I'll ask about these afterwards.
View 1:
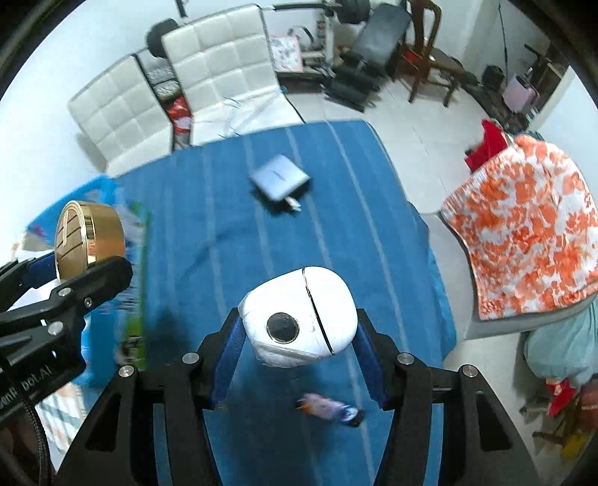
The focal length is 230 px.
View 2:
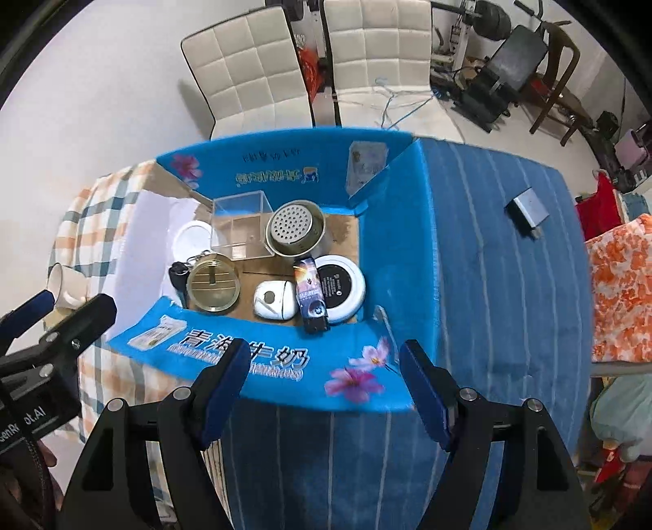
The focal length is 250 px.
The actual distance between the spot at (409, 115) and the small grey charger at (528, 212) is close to 65 centimetres.
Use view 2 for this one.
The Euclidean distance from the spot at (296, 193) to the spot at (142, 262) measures 22 centimetres.
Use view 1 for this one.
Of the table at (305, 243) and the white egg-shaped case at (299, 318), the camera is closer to the white egg-shaped case.
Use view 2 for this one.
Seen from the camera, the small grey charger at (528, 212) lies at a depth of 26 centimetres.
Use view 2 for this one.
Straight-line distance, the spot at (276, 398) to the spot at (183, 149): 30 centimetres.
